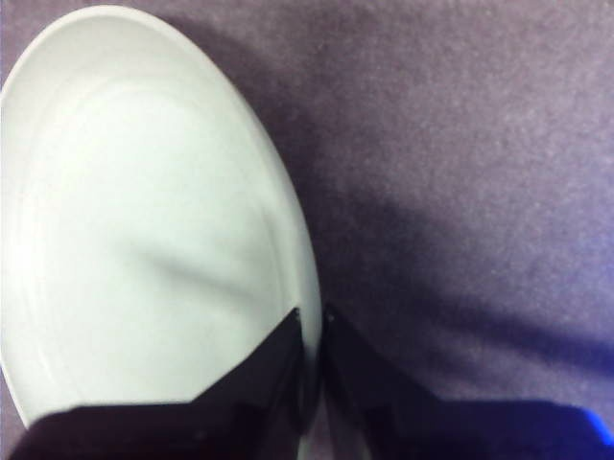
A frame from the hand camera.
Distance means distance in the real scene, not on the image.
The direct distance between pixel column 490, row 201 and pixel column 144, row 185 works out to 12 cm.
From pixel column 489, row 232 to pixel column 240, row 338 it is 9 cm.
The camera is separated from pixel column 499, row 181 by 12 cm.
